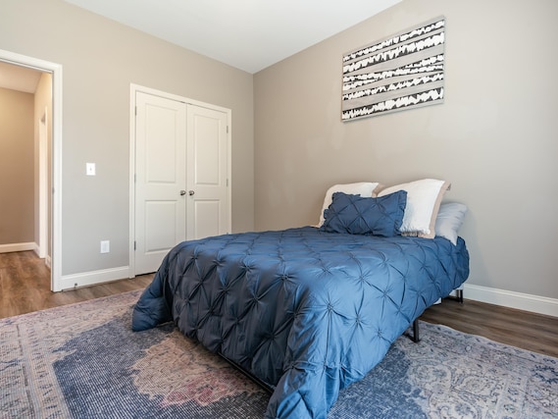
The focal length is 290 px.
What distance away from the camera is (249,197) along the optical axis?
4395 millimetres

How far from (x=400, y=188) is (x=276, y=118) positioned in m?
2.19

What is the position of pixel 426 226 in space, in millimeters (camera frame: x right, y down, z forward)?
(1093, 124, 2195)

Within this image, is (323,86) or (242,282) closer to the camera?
(242,282)

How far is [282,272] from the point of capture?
123 cm

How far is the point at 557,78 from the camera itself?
206cm

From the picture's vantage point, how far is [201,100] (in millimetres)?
3814

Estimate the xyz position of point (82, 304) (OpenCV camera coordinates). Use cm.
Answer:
(-157, 76, 234)

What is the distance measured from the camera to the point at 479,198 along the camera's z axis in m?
2.41

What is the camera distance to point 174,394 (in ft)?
4.11

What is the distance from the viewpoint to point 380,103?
2.94 meters

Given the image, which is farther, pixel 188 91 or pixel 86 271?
pixel 188 91

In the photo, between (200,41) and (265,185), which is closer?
(200,41)

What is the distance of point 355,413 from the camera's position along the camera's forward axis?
1143mm

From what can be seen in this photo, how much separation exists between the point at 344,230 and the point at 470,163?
1.18 meters

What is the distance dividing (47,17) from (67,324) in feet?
8.84

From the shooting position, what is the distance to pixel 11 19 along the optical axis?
247 centimetres

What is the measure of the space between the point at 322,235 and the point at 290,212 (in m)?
1.60

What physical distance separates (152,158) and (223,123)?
115 centimetres

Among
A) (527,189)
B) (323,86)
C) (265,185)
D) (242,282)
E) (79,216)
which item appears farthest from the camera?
(265,185)

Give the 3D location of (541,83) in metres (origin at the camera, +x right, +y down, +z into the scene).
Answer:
(1.87, -0.89, 2.11)

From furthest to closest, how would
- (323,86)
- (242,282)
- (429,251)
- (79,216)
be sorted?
(323,86)
(79,216)
(429,251)
(242,282)

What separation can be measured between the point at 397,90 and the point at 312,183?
1373 millimetres
